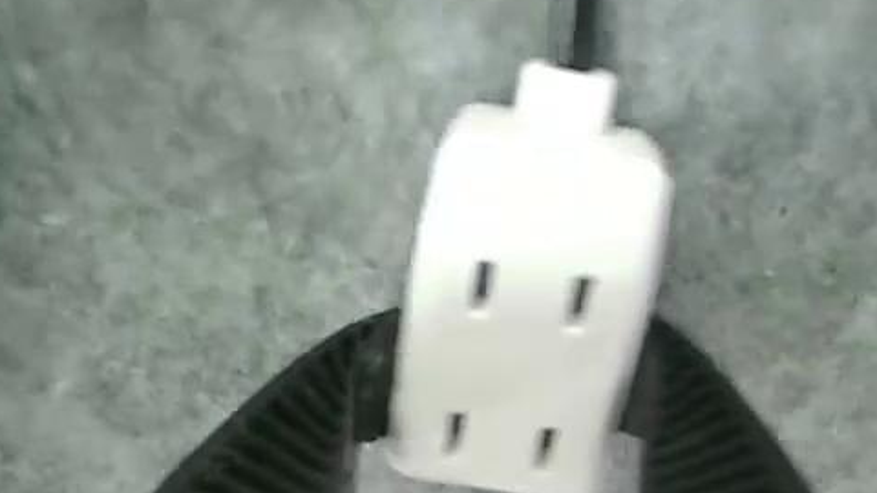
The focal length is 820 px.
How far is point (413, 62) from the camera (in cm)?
11.0
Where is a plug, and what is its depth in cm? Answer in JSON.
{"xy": [547, 205], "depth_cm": 10.3}
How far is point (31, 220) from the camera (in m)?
0.119
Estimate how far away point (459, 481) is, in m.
0.115
